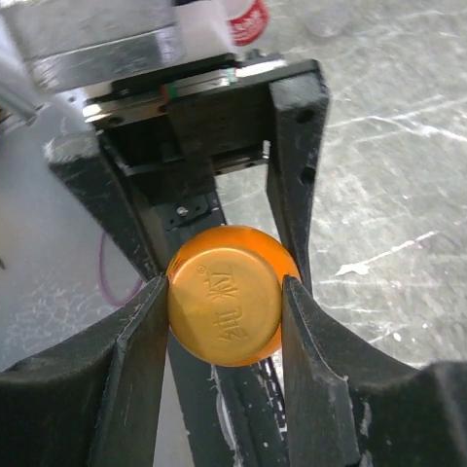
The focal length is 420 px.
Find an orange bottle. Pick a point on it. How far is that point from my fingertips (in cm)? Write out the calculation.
Where the fingertips would meet: pixel (225, 284), depth ~ 14.9 cm
Orange bottle: pixel (230, 267), depth ~ 13.7 cm
Forward = object depth - fingertip depth = 13.7 - 14.9 = -1.2 cm
Right of the fingertips ~ 0.2 cm
Down from the fingertips ~ -0.7 cm
Straight-line distance = sqrt(forward**2 + right**2 + down**2) = sqrt((-1.2)**2 + 0.2**2 + (-0.7)**2) = 1.4 cm
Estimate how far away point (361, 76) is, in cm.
53.6
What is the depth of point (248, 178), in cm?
55.5
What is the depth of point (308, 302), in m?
0.115
